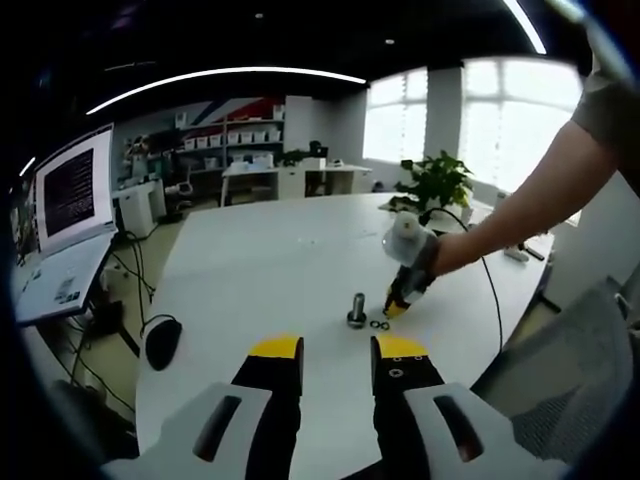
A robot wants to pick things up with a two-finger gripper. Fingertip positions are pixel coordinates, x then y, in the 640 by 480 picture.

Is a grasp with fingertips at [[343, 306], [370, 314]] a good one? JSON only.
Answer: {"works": true}

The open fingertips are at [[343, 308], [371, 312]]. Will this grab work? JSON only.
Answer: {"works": true}

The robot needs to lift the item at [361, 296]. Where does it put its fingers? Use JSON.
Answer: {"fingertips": [[341, 306], [373, 312]]}

